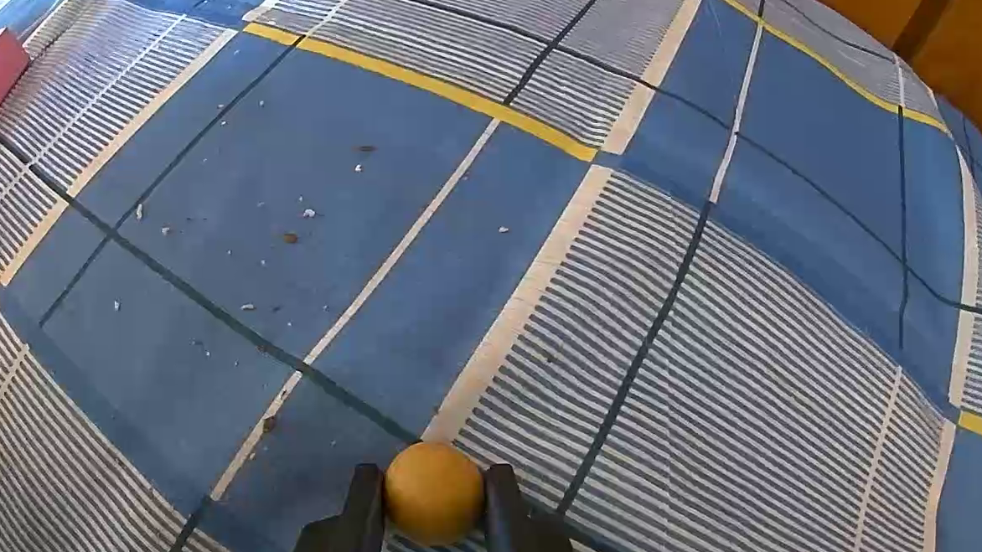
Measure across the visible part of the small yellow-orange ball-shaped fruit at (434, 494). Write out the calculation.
Physical span ≈ 2.4 cm
Edge pixels: (434, 442), (434, 547)
Span in pixels = 547 - 442 = 105 px
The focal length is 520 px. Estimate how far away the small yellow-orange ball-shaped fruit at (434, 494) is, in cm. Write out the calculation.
Depth = focal length * physical span / span in pixels = 520 * 2.4 / 105 = 11.9 cm
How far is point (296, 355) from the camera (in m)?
0.14
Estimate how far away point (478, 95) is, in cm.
16.8
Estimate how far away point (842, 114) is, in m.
0.17
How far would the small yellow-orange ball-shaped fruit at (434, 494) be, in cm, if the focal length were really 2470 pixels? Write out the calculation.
Depth = focal length * physical span / span in pixels = 2470 * 2.4 / 105 = 56.5 cm
